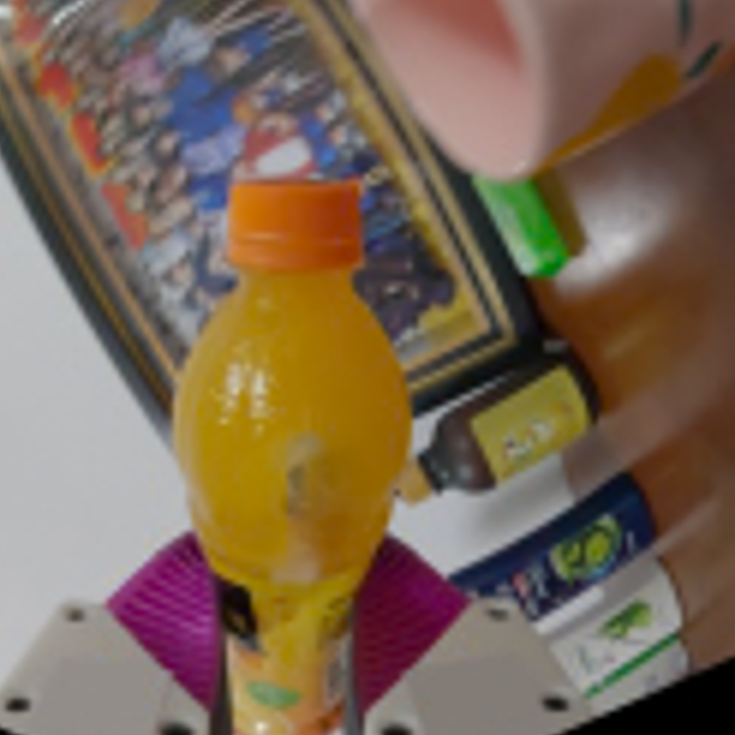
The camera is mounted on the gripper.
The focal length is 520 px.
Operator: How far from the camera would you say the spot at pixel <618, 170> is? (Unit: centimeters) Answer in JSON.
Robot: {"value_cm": 21.1}
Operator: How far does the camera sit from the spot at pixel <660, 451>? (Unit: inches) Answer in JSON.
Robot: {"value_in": 12.6}
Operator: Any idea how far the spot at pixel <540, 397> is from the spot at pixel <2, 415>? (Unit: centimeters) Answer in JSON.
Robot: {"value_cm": 56.3}
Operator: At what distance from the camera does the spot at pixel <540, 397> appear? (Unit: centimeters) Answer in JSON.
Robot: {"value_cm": 38.2}
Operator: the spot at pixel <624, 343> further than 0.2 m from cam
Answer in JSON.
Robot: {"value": true}
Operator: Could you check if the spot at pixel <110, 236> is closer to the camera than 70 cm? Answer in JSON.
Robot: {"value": true}
